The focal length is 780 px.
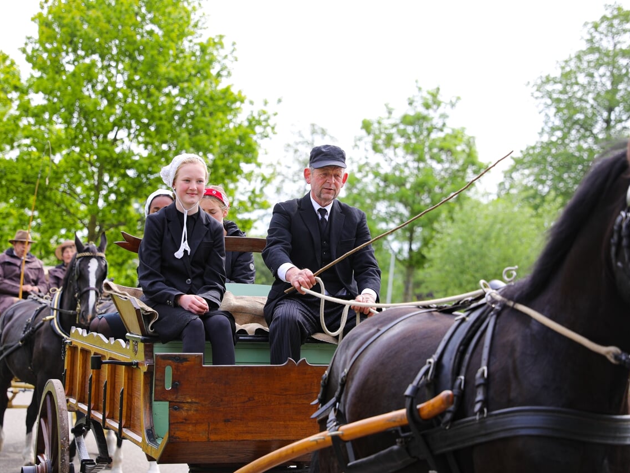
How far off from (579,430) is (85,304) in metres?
5.90

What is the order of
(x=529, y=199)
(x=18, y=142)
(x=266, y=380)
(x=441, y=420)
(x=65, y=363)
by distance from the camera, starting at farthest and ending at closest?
(x=529, y=199) → (x=18, y=142) → (x=65, y=363) → (x=266, y=380) → (x=441, y=420)

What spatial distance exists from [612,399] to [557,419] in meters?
0.20

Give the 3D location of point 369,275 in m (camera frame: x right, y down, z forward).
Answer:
(0.34, 0.24, 4.93)

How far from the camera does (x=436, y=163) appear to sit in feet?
107

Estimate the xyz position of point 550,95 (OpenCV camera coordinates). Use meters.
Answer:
(8.98, -5.38, 29.39)

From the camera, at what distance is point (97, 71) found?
1796 cm

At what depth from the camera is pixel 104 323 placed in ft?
20.3

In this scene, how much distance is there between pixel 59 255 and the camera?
13.6 meters

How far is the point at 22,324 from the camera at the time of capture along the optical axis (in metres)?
8.75

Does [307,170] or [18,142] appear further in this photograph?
[18,142]

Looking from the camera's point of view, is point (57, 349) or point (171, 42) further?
point (171, 42)

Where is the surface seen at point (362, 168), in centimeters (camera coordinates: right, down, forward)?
(207, -291, 3342)

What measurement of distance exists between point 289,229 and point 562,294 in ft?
8.64

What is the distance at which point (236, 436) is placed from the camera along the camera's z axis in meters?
4.32

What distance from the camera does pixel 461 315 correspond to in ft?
10.8

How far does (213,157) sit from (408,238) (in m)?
15.8

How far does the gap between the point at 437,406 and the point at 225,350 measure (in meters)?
2.21

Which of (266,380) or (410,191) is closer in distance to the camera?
(266,380)

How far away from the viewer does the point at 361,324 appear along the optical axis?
3981mm

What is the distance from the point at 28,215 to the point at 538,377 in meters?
17.3

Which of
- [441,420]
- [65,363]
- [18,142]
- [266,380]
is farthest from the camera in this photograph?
[18,142]

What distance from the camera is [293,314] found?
4.64 meters
